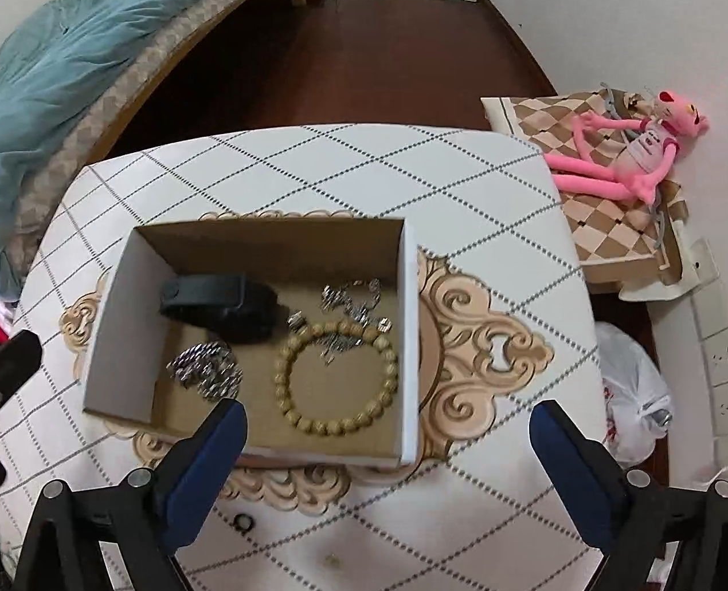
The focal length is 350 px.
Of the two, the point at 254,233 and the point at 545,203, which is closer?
the point at 254,233

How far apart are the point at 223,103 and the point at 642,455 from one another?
5.220 ft

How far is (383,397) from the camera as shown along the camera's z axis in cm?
20.7

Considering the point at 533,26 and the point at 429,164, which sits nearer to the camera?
the point at 429,164

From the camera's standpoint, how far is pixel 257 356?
0.23m

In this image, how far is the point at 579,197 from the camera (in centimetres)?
55.9

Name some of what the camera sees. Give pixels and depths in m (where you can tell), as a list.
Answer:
- black band (224, 304)
- silver chain (207, 370)
- plastic bag (634, 390): 0.455 m
- pink plush toy (637, 144): 0.476 m
- small dark ring (242, 523)
- table (333, 161): 0.301 m

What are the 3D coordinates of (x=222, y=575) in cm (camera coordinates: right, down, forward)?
(-9.7, 18.1, 16.3)

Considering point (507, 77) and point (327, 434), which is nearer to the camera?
point (327, 434)

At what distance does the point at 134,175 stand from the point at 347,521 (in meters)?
0.39

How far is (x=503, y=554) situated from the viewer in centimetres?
16.2

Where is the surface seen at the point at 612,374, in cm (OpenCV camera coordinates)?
(42.4, 13.5, 48.6)

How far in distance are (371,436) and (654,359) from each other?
0.71 m

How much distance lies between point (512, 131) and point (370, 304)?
60.3 cm

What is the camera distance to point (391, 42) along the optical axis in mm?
1254

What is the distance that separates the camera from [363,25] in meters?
1.36

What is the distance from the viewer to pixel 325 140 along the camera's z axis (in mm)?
314

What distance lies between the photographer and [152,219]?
0.29 m
